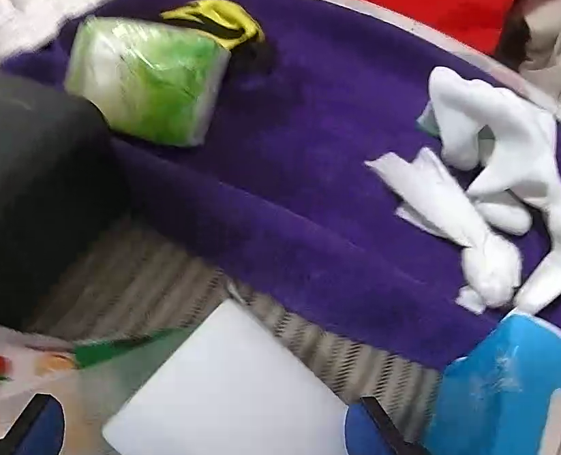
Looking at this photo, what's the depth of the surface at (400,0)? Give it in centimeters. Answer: 32.0
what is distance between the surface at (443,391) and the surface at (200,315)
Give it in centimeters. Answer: 10.3
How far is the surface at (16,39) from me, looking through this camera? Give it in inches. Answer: 10.7
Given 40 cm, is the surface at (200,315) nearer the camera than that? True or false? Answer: True
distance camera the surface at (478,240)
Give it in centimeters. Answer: 18.6
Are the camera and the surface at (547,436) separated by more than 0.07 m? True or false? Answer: True
